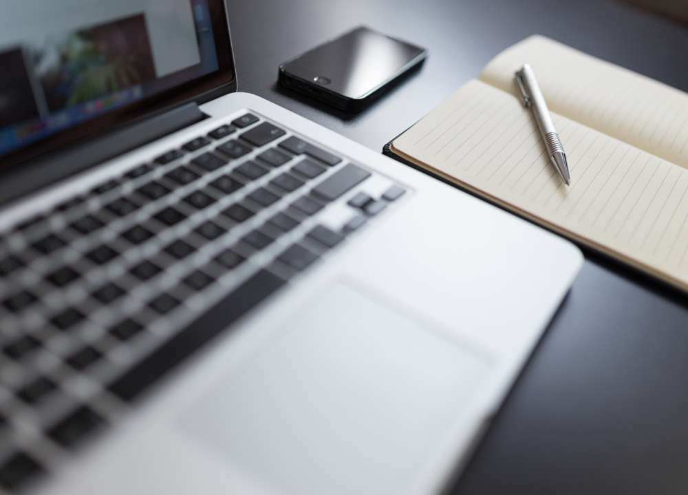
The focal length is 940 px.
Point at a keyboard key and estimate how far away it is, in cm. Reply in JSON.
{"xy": [195, 334], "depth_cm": 41.4}
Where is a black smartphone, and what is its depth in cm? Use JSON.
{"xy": [351, 68], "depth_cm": 61.5}
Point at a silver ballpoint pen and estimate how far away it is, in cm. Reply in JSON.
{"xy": [542, 120], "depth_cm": 58.7}
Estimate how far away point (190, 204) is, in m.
0.454
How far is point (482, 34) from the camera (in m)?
0.722
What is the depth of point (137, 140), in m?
0.486
